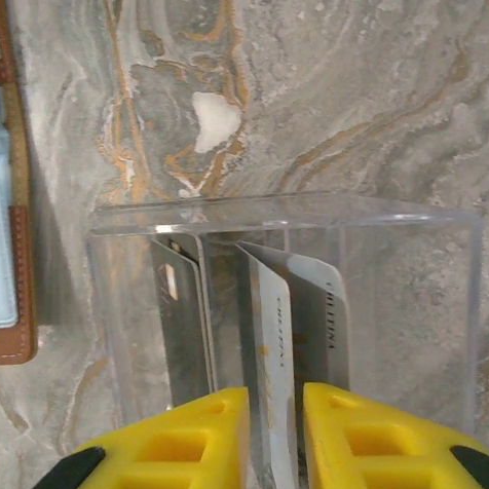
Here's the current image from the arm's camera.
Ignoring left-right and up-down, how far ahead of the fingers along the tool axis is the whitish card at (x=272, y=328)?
About 0.5 cm
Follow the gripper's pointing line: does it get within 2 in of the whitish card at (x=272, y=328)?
Yes
